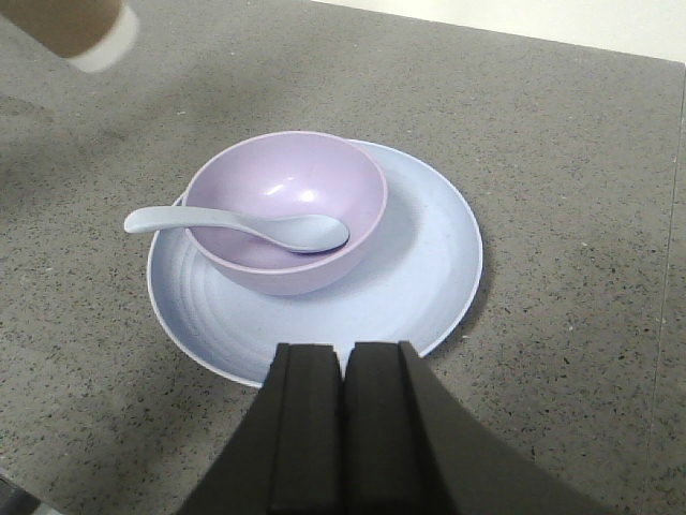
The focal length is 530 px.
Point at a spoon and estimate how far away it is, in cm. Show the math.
Position in the image: (306, 233)
Opposite edges: (124, 221), (349, 236)
Size in the image = √((349 - 124)² + (236 - 221)²) = 225 px
Real size ≈ 14.9 cm
Distance from the camera = focal length · real size / size in the image = 530 · 14.9 / 225 = 35.1 cm
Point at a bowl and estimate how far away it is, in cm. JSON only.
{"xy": [294, 172], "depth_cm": 40.1}
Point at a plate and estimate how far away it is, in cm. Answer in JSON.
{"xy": [411, 292], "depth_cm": 35.6}
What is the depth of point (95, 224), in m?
0.420
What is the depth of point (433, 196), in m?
0.397
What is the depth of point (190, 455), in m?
0.293
